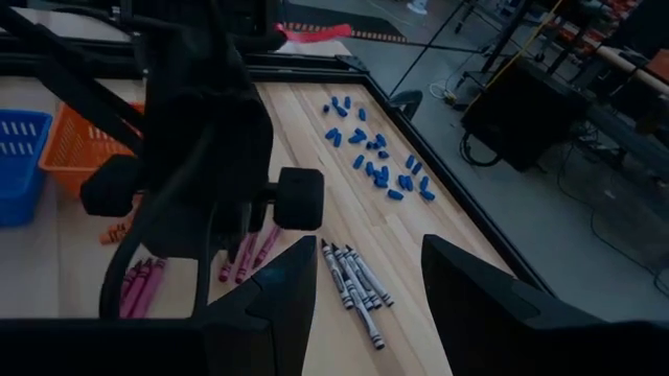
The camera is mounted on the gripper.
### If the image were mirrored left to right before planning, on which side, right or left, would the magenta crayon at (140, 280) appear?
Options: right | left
right

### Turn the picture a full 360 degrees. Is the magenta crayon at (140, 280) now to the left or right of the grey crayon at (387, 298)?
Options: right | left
left

